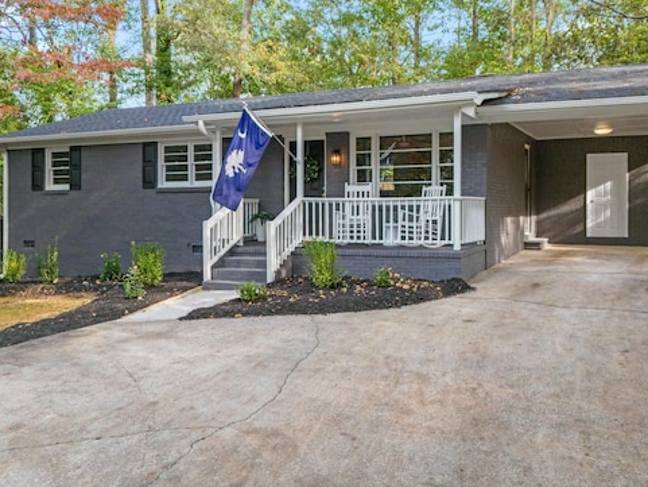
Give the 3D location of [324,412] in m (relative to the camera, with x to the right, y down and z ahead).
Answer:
(0.01, 1.08, 3.52)

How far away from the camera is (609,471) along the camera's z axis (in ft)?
8.58

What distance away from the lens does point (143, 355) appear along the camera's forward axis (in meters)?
5.06

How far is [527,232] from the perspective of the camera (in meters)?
11.9

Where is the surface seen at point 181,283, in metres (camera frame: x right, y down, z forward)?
(-2.40, 0.67, 9.29)

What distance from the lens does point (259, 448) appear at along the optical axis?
3.05m

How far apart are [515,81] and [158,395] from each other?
358 inches

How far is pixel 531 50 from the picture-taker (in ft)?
65.4

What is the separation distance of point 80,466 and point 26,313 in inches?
216

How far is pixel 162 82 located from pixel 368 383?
19.4 metres

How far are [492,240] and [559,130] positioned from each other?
3303 mm

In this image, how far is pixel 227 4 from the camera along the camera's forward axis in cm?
1887

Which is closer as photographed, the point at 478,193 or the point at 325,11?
the point at 478,193

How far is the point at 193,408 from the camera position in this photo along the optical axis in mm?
3695

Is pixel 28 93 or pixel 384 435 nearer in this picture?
pixel 384 435

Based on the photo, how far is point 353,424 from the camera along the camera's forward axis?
130 inches

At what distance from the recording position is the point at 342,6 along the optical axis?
73.3 ft

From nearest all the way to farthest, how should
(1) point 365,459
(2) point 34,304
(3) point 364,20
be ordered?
(1) point 365,459, (2) point 34,304, (3) point 364,20

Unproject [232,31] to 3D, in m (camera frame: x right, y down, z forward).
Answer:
(-3.23, -7.51, 18.86)

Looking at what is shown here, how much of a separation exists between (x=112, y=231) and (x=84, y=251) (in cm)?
97

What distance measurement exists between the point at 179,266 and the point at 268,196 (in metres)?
2.32

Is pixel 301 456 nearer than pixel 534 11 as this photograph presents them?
Yes

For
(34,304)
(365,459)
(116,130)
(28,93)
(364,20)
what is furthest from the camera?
(364,20)
